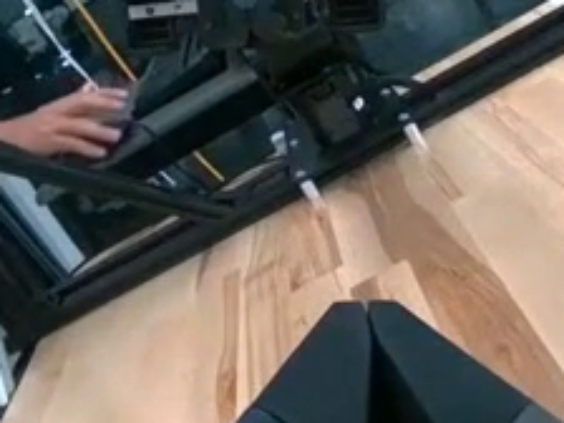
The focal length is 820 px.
In the comparison between pixel 290,280 and pixel 11,76, the closer to the camera is pixel 290,280.
Measured from the camera, pixel 343,240 is 24.7 inches away.
The camera sees pixel 217,11 at a depth of 22.3 inches.
Pixel 449,215 sits 22.5 inches from the camera.
